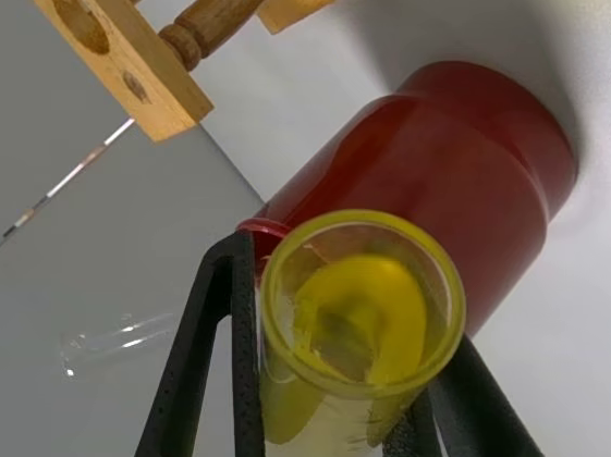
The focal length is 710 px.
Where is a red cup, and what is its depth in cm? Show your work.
Pixel: (451, 158)
Opposite edges: (345, 128), (504, 297)
Span in the image = √((504 − 345)² + (297 − 128)²) = 232 px
Physical span ≈ 7.4 cm
Distance from the camera = focal length × physical span ÷ span in the image = 710 × 7.4 ÷ 232 = 22.6 cm
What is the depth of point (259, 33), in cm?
31.0
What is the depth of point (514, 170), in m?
0.213
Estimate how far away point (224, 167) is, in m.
0.444
